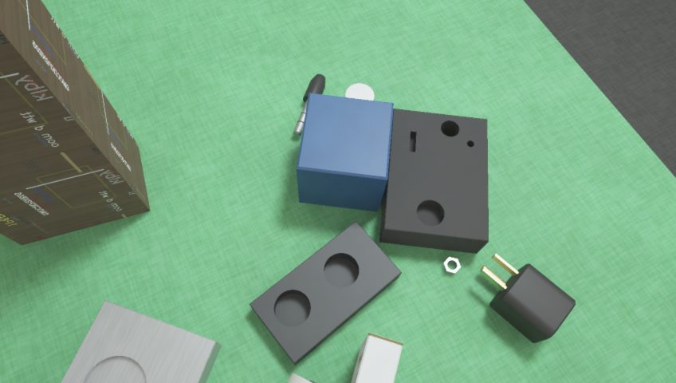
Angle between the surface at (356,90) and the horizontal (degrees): 0
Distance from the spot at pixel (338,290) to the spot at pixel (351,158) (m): 0.08
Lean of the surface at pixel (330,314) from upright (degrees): 90
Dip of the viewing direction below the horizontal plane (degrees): 66
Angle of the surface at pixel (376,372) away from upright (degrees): 90
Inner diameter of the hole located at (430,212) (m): 0.02
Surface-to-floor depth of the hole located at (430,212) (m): 0.01
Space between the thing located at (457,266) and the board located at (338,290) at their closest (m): 0.03
